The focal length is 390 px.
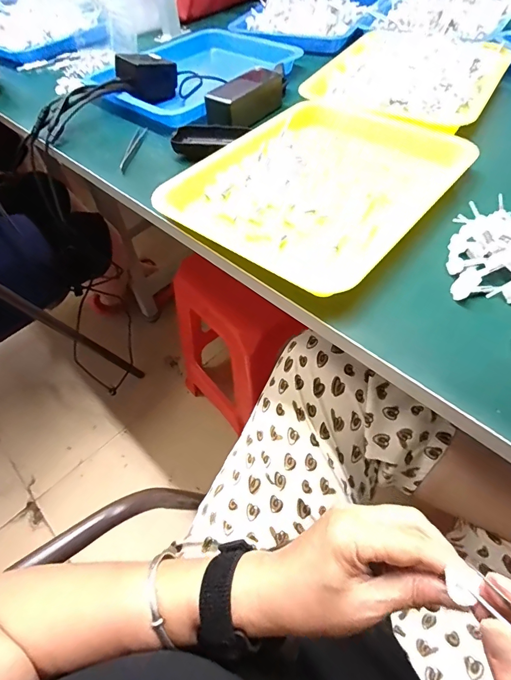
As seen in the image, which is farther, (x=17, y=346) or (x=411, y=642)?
(x=17, y=346)

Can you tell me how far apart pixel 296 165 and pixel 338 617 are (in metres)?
0.461

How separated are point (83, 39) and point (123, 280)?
24.15 inches

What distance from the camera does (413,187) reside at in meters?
0.460

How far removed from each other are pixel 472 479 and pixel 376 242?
11.07 inches

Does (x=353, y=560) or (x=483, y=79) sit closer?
(x=353, y=560)

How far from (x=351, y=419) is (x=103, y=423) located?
881 mm

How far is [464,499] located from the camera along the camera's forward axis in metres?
0.439

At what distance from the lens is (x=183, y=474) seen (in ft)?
3.521

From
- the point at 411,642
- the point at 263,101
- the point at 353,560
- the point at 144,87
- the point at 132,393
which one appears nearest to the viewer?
the point at 353,560

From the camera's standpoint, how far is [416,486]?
0.450 metres

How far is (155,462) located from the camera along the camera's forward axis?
1.084 m

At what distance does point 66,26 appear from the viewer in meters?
1.044

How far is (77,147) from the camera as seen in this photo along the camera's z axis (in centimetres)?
61.1

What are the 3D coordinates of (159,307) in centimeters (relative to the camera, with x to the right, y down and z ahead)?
(-33.0, -11.1, 135.2)

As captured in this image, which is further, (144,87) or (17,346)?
(17,346)

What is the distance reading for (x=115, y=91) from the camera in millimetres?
631

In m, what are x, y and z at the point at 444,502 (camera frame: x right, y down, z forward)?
(0.216, 0.185, 0.446)

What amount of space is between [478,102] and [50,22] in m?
1.067

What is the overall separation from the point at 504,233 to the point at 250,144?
1.027 feet

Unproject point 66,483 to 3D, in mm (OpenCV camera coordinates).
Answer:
(-502, 382, 1036)

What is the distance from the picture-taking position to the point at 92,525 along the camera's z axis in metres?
0.383

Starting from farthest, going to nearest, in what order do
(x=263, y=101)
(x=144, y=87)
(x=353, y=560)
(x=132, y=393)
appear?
(x=132, y=393)
(x=144, y=87)
(x=263, y=101)
(x=353, y=560)
